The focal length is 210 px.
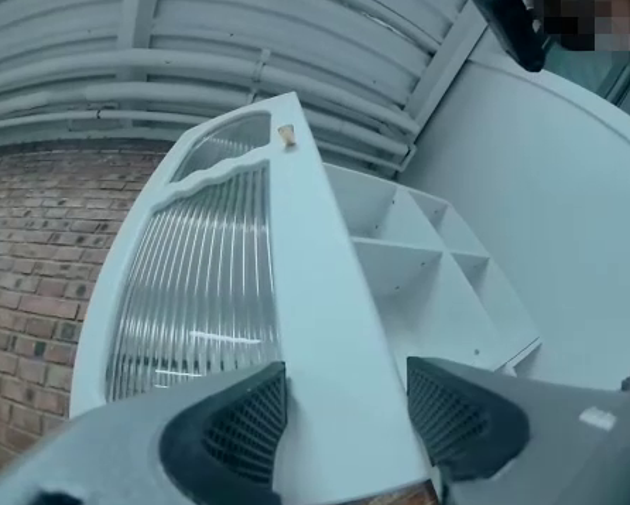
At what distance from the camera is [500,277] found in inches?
22.92

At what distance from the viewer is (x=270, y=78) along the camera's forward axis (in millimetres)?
854

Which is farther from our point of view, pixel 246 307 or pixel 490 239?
pixel 490 239

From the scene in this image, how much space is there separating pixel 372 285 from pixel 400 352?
8.65 inches

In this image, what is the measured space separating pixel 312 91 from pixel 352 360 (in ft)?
3.910

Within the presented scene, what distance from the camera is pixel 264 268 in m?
0.140

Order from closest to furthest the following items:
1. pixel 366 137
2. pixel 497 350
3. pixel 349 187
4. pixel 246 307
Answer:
pixel 246 307, pixel 497 350, pixel 349 187, pixel 366 137

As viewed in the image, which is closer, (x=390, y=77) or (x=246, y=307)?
(x=246, y=307)

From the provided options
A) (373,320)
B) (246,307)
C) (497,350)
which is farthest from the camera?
(497,350)

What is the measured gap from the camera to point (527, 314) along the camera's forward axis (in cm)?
47.9

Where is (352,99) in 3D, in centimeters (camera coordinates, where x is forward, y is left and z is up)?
(97.5, -17.9, 80.5)

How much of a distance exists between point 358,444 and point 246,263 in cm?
12.5

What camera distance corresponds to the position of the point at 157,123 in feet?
3.097

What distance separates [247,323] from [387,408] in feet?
0.305

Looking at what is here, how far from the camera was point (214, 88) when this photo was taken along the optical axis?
2.851 ft

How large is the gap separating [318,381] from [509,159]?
4.253ft

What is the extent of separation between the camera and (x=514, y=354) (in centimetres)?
34.6

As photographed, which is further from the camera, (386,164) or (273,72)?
(386,164)

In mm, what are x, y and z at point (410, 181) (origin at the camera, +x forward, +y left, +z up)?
(1476, -713, 544)

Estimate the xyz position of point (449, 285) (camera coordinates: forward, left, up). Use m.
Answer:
(0.504, -0.363, -0.087)

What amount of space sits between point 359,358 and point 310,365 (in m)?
0.026

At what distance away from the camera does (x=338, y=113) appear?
1135 millimetres

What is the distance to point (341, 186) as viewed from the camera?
0.685 m
